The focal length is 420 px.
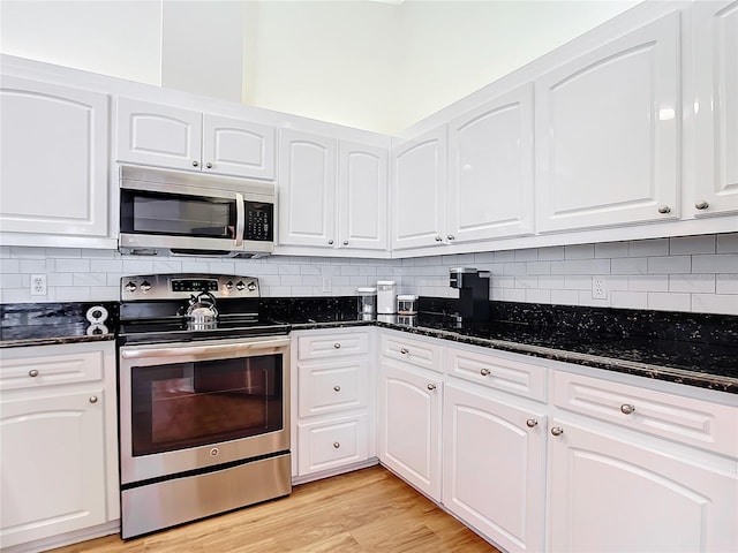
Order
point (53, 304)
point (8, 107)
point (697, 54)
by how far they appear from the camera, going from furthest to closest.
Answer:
point (53, 304) → point (8, 107) → point (697, 54)

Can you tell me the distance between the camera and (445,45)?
9.93ft

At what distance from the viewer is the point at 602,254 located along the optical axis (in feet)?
6.49

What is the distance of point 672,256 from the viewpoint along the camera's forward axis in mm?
1736

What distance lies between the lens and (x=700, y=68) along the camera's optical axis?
52.6 inches

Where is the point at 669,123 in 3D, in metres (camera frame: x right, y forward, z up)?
(1.02, 1.42, 0.52)

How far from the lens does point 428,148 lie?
2516 millimetres

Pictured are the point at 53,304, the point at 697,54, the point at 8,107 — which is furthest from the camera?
the point at 53,304

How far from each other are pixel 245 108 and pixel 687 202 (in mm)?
2122

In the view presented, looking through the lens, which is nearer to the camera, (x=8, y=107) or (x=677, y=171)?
(x=677, y=171)

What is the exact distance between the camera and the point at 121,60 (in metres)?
2.45

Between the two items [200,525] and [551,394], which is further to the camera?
[200,525]

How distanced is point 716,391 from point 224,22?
9.54 ft

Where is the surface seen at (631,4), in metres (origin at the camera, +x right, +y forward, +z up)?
(1.20, 1.92, 1.25)

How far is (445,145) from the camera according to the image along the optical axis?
2381 mm

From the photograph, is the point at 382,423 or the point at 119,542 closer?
the point at 119,542

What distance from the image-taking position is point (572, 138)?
5.65 ft

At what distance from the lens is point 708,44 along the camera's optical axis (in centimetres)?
132

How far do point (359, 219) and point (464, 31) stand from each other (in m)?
1.50

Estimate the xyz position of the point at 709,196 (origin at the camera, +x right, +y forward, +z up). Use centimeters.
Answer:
(108, 133, 25)

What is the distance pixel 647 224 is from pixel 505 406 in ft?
2.80

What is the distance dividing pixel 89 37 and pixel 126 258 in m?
1.27

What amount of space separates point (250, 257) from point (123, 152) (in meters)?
0.88
